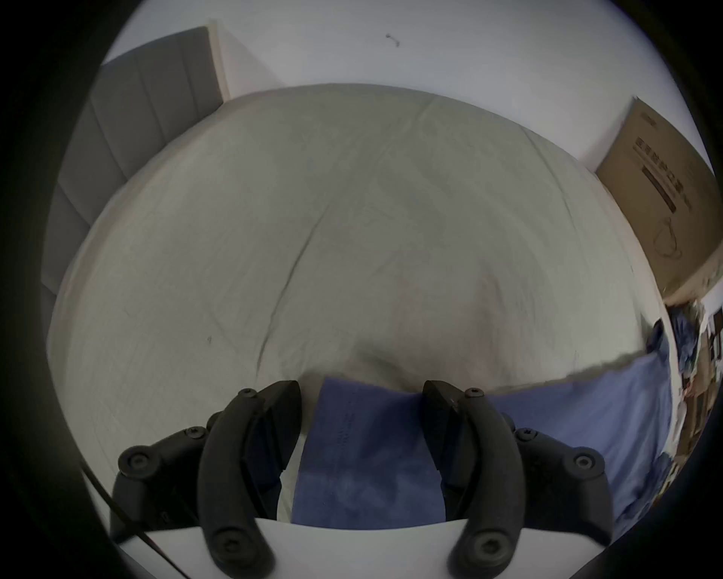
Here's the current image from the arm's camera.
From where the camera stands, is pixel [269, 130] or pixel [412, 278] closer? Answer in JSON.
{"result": "pixel [412, 278]"}
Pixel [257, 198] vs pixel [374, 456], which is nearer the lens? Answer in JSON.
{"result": "pixel [374, 456]"}
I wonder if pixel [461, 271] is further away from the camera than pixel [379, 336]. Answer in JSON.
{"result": true}
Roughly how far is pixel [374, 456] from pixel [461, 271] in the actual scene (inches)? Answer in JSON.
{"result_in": 6}
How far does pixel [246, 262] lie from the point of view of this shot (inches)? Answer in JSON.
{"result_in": 6}
